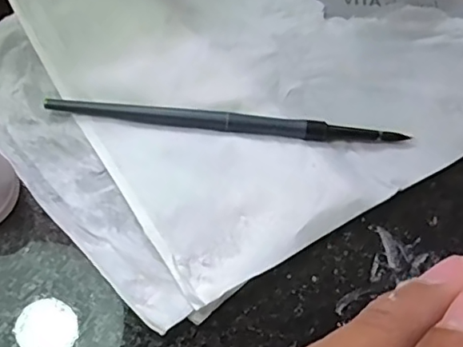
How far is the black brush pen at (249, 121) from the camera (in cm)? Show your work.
Opposite edges: (44, 103), (409, 140)
Physical span parallel to the image plane ≈ 16.9 cm
Span in pixels = √((409 - 44)² + (140 - 103)²) = 367 px
Focal length ≈ 550 px
Distance = focal length · physical span / span in pixels = 550 · 16.9 / 367 = 25.3 cm
